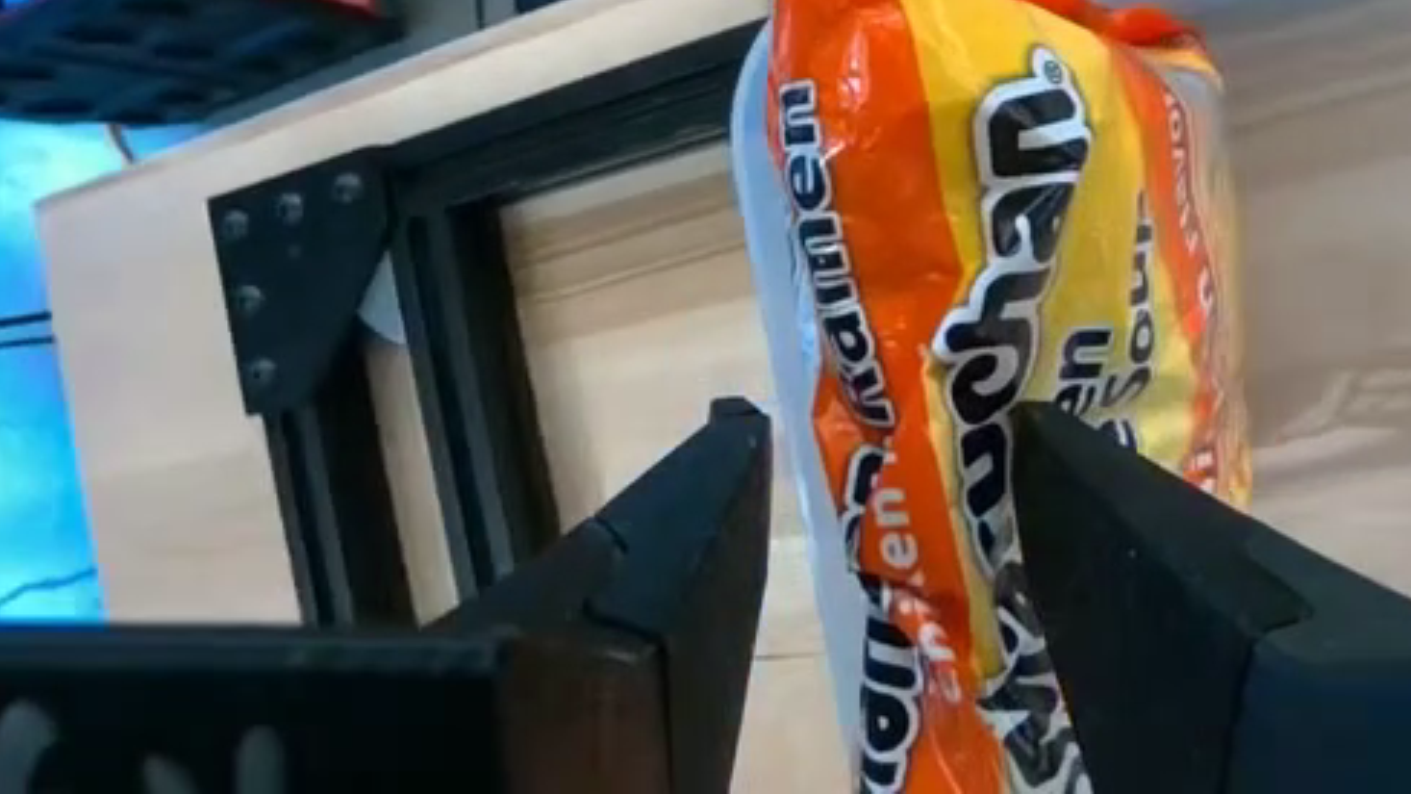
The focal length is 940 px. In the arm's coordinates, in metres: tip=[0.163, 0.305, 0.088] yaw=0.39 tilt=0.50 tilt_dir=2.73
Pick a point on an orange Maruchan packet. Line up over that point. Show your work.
Orange Maruchan packet: pixel (1002, 189)
Where the gripper would land: (906, 445)
Gap right in the image ≈ 0.013 m
Gap up in the image ≈ 0.028 m
Image right, in the arm's axes = (cos(yaw), sin(yaw)) = (cos(0.39), sin(0.39)) = (0.925, 0.380)
Image up, in the arm's axes = (-sin(yaw), cos(yaw)) = (-0.380, 0.925)
Move = gap right * image right + gap up * image up = 0.013 * (0.925, 0.380) + 0.028 * (-0.380, 0.925) = (0.001, 0.031) m
Goal = tip + move = (0.163, 0.305) + (0.001, 0.031) = (0.164, 0.336) m
Length of the move = sqrt(0.001^2 + 0.031^2) = 0.031 m
Already lined up (within 0.02 m)? 0.031 >= 0.02, so no
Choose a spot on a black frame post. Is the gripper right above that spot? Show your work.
Black frame post: pixel (324, 333)
Where the gripper would land: (906, 445)
Gap right in the image ≈ -0.174 m
Gap up in the image ≈ 0.007 m
Image right, in the arm's axes = (cos(yaw), sin(yaw)) = (cos(0.39), sin(0.39)) = (0.925, 0.380)
Image up, in the arm's axes = (-sin(yaw), cos(yaw)) = (-0.380, 0.925)
Move = gap right * image right + gap up * image up = -0.174 * (0.925, 0.380) + 0.007 * (-0.380, 0.925) = (-0.164, -0.060) m
Goal = tip + move = (0.163, 0.305) + (-0.164, -0.060) = (-0.001, 0.245) m
Length of the move = sqrt((-0.164)^2 + (-0.060)^2) = 0.175 m
Lined up (within 0.02 m)? 0.175 >= 0.02, so no
